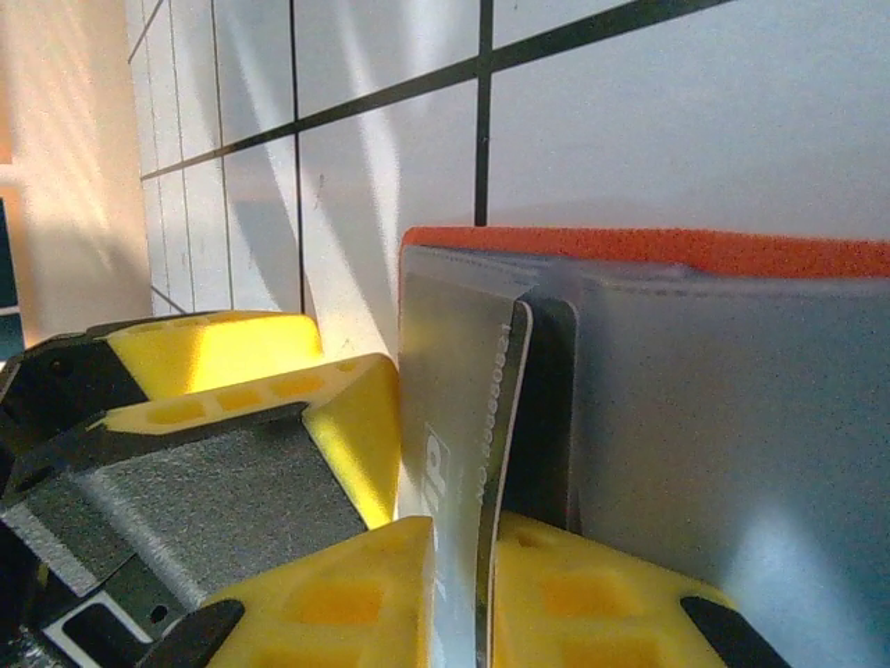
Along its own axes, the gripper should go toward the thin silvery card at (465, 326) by 0.2 cm right and 3.1 cm up.
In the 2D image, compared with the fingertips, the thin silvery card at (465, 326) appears higher.
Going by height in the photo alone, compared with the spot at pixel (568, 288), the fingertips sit lower.
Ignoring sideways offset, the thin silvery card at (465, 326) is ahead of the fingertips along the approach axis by 2.1 cm.
